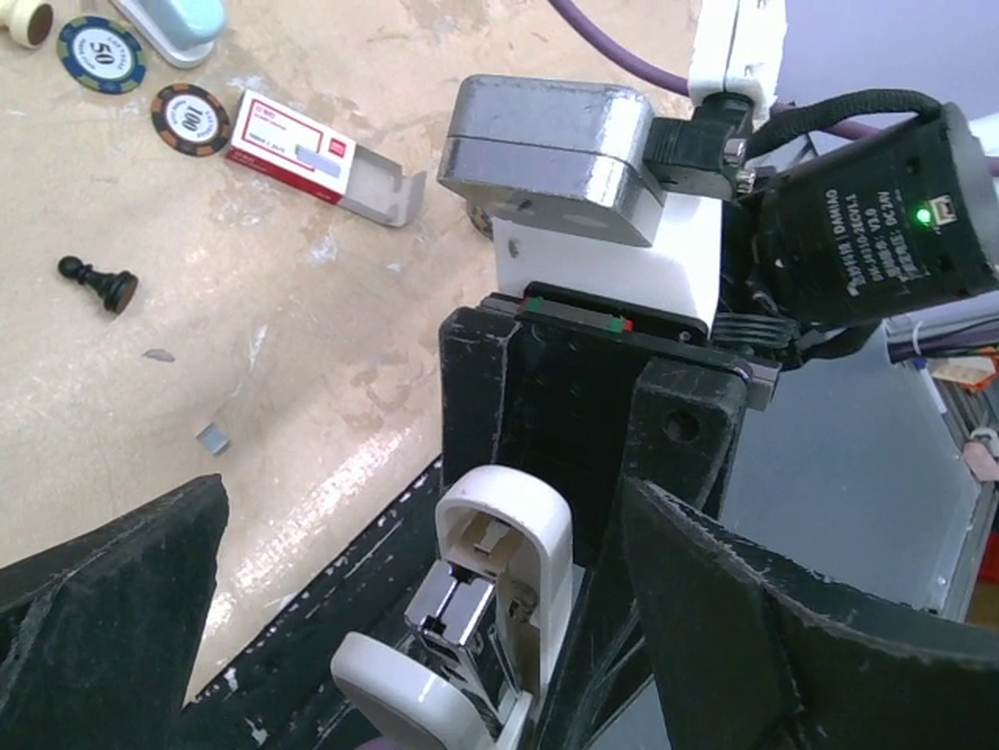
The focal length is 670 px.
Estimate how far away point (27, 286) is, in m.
0.304
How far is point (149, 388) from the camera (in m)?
0.327
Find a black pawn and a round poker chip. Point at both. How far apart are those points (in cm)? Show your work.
Black pawn: at (116, 285), depth ≈ 30.8 cm
Round poker chip: at (102, 55), depth ≈ 33.5 cm
Offset across the image ≈ 12.2 cm
Depth offset = 33.5 - 30.8 = 2.7 cm
Straight-line distance = √(offset across the image² + depth offset²) = √(12.2² + 2.7²) = 12.5 cm
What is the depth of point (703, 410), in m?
0.142
